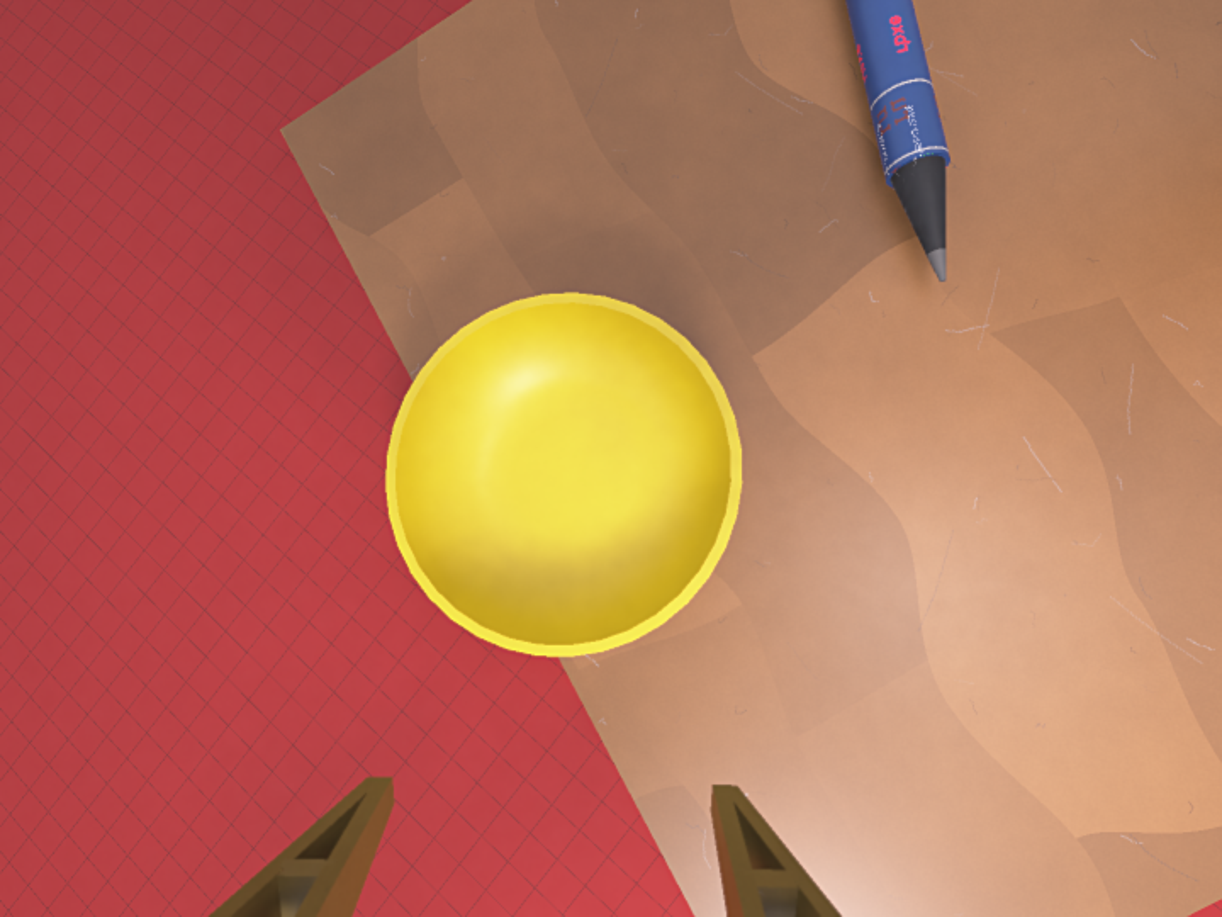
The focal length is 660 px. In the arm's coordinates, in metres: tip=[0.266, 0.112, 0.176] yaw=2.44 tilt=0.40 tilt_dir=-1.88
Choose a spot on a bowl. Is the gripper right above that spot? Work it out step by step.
Bowl: at (564, 474)
Where the gripper would land: (617, 695)
Offset right in the image ≈ -0.018 m
Offset up in the image ≈ 0.070 m
Image right, in the arm's axes = (cos(yaw), sin(yaw)) = (cos(2.44), sin(2.44)) = (-0.764, 0.645)
Image up, in the arm's axes = (-sin(yaw), cos(yaw)) = (-0.645, -0.764)
Move = offset right * image right + offset up * image up = -0.018 * (-0.764, 0.645) + 0.070 * (-0.645, -0.764) = (-0.031, -0.065) m
Target = tip + move = (0.266, 0.112) + (-0.031, -0.065) = (0.235, 0.047) m
Length of the move = sqrt((-0.031)^2 + (-0.065)^2) = 0.072 m
Lined up (within 0.02 m)? 0.072 >= 0.02, so no
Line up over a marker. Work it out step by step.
Marker: at (905, 116)
Where the gripper would land: (617, 695)
Offset right in the image ≈ 0.086 m
Offset up in the image ≈ 0.177 m
Image right, in the arm's axes = (cos(yaw), sin(yaw)) = (cos(2.44), sin(2.44)) = (-0.764, 0.645)
Image up, in the arm's axes = (-sin(yaw), cos(yaw)) = (-0.645, -0.764)
Move = offset right * image right + offset up * image up = 0.086 * (-0.764, 0.645) + 0.177 * (-0.645, -0.764) = (-0.180, -0.080) m
Target = tip + move = (0.266, 0.112) + (-0.180, -0.080) = (0.086, 0.032) m
Length of the move = sqrt((-0.180)^2 + (-0.080)^2) = 0.197 m
Already lined up (within 0.02 m)? 0.197 >= 0.02, so no
